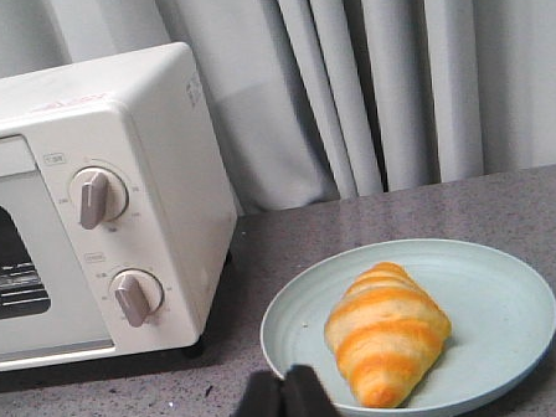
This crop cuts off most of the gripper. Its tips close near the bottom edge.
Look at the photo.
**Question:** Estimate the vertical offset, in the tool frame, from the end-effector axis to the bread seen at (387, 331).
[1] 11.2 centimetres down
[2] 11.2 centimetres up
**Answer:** [1] 11.2 centimetres down

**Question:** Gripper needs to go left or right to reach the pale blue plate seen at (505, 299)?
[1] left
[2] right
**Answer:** [2] right

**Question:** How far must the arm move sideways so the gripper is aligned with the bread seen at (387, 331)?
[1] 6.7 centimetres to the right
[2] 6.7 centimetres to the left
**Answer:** [1] 6.7 centimetres to the right

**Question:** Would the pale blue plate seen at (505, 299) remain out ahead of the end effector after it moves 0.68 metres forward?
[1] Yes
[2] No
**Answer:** [2] No

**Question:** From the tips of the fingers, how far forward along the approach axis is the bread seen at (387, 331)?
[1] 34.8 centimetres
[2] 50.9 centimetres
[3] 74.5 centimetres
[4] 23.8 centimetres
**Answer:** [4] 23.8 centimetres

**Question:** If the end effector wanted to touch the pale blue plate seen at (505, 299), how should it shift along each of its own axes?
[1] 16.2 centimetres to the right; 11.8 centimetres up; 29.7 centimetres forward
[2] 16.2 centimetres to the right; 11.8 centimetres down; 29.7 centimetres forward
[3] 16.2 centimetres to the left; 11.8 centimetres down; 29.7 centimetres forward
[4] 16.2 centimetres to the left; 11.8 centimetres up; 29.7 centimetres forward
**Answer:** [2] 16.2 centimetres to the right; 11.8 centimetres down; 29.7 centimetres forward

